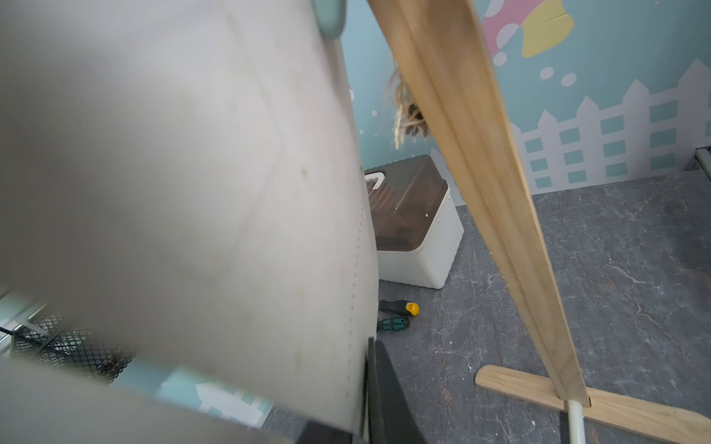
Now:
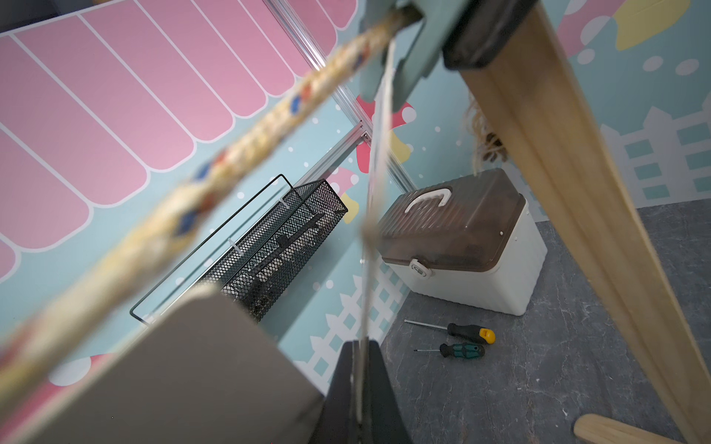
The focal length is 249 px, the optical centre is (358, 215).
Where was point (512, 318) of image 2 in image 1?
[433, 291]
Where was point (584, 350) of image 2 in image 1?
[486, 313]
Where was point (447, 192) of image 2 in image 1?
[381, 176]
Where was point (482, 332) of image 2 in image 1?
[408, 306]
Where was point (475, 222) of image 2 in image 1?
[404, 205]
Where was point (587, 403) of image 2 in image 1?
[486, 356]
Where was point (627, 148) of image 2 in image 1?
[525, 144]
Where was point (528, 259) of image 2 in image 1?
[448, 238]
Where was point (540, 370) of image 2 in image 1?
[453, 334]
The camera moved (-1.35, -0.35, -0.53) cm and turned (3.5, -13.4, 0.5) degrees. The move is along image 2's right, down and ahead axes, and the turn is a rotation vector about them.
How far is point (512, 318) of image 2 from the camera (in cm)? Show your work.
Same point in image 1: (433, 291)
Lens distortion: small
Corrected for the turn = (433, 291) rotated by (-3.5, 13.4, -0.5) degrees = (506, 316)
Shift in x = 506 - 512 = -6 px, too small to triangulate
Depth by eye ≈ 47.2 cm
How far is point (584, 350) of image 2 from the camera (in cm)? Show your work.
Same point in image 1: (486, 313)
Lens distortion: small, but non-square pixels can throw off triangulation
Depth by eye ≈ 36.4 cm
